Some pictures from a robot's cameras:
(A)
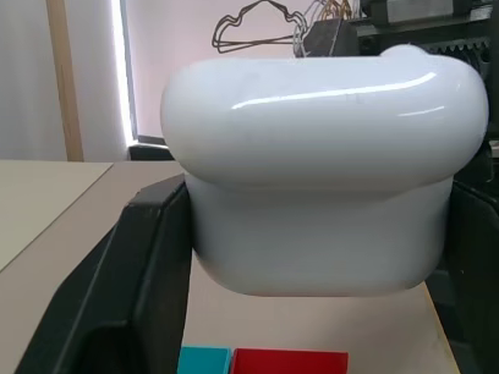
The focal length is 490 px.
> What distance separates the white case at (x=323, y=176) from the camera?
7.7 centimeters
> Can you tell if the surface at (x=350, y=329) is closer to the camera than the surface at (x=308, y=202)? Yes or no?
No
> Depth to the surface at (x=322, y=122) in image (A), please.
7.3 centimeters
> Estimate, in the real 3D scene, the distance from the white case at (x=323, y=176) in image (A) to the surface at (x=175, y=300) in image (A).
3.3 centimeters
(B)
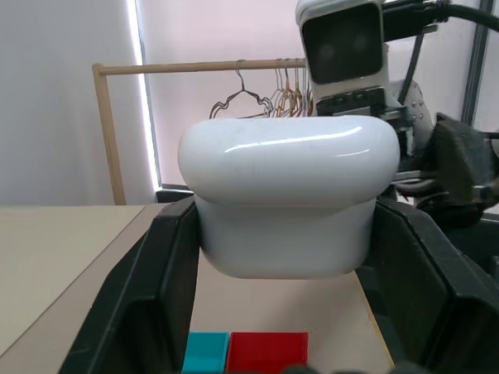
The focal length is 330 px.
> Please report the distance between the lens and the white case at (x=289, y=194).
7.9 centimeters
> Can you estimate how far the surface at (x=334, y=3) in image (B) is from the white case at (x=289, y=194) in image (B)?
12.7 centimeters
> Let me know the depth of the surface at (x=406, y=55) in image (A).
7.8 centimeters
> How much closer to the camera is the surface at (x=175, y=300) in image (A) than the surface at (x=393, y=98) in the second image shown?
9.6 centimeters
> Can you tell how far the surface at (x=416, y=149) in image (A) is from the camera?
7.3 centimeters
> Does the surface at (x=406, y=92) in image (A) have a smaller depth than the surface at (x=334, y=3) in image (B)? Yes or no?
Yes
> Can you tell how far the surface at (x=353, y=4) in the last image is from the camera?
15.7 centimeters
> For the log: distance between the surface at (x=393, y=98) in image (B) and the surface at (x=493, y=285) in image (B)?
14.1 centimeters
